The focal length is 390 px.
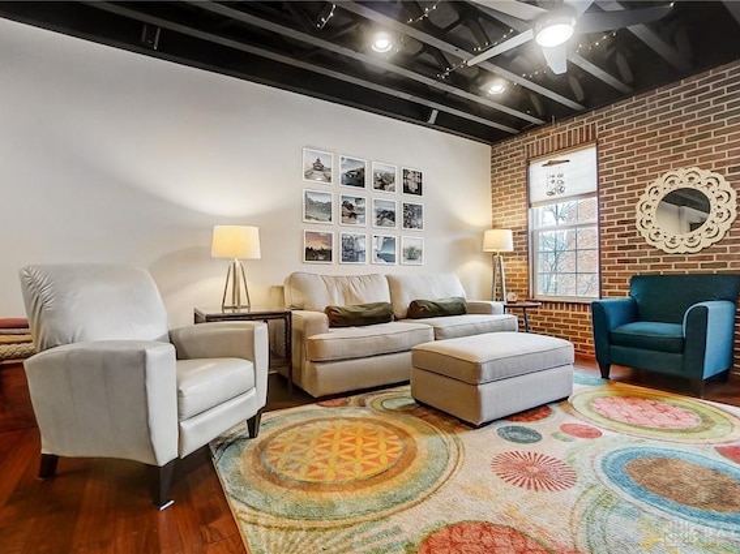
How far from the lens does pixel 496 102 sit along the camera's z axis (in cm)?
388

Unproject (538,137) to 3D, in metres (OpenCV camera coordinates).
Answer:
(1.97, -1.63, 4.44)

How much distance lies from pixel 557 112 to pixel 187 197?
3.86 m

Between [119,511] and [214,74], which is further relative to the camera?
[214,74]

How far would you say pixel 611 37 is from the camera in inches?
119

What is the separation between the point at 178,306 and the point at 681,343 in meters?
3.74

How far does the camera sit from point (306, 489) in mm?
1580

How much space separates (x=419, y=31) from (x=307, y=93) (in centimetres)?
134

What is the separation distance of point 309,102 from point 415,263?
1.98 m

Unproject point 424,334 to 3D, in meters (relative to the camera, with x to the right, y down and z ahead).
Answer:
(0.45, 0.46, 3.10)

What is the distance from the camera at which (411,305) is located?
3675mm

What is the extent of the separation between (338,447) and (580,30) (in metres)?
2.72

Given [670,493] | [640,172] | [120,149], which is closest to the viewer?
[670,493]

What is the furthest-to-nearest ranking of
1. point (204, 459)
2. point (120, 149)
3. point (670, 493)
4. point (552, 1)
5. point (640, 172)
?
point (640, 172) → point (120, 149) → point (552, 1) → point (204, 459) → point (670, 493)

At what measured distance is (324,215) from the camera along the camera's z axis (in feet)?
12.4

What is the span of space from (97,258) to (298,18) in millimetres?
2194

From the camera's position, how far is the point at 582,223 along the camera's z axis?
160 inches

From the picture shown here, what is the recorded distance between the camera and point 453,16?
2.95 m

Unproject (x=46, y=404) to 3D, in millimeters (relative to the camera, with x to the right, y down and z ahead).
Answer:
(-1291, 512, 1608)

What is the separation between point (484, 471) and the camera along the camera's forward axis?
1.68 m

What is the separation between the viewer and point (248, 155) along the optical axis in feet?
11.2

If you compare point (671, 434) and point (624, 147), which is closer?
point (671, 434)

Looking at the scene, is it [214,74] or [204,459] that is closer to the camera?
[204,459]
